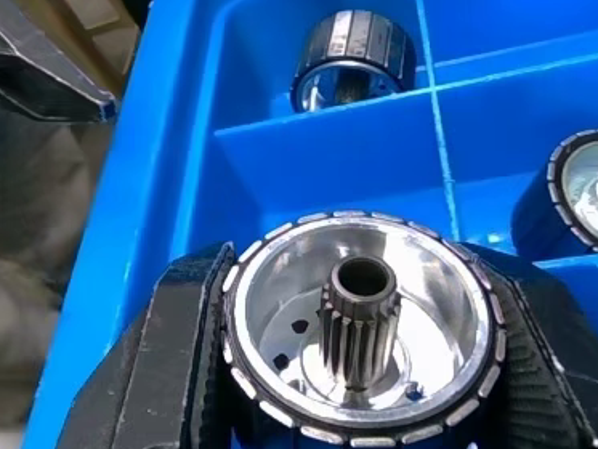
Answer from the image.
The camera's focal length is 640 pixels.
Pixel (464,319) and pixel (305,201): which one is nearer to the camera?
pixel (464,319)

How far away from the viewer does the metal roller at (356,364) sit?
2.9 inches

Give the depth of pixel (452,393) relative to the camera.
2.8 inches

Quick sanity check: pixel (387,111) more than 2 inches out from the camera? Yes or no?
yes

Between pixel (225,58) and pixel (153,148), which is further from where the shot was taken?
pixel (225,58)

